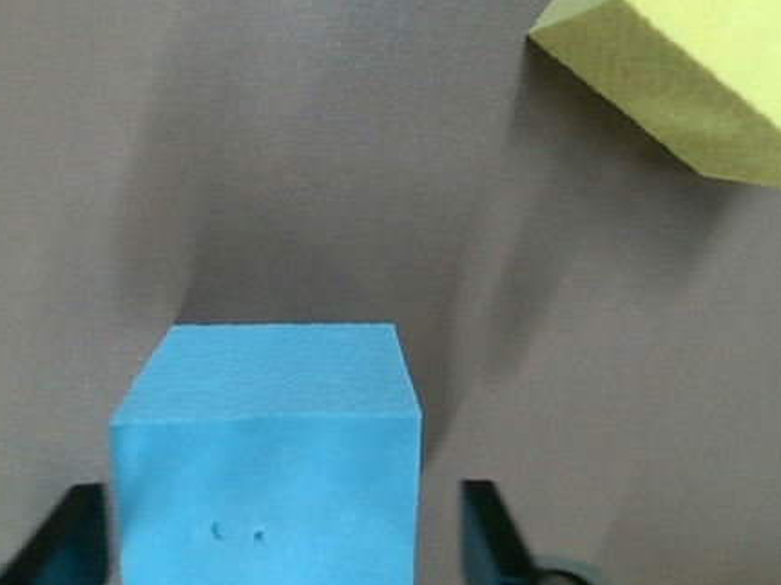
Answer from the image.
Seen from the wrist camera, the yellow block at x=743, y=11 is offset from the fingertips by 81mm right.
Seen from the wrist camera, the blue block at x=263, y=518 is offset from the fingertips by 2mm left.
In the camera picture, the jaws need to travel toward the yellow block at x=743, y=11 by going up.
